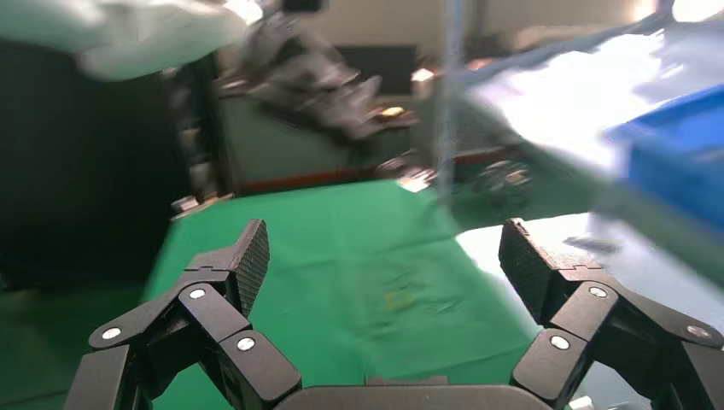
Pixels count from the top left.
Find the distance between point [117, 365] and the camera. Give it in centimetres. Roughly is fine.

8cm

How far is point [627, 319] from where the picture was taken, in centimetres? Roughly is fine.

10cm

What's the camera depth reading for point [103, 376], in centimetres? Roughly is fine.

7cm

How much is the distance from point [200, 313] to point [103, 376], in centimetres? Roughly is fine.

2cm

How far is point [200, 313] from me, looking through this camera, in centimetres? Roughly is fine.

9cm

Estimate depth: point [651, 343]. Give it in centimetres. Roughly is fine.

9cm

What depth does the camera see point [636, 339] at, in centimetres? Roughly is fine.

9cm

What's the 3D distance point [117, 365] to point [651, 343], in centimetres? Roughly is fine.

12cm

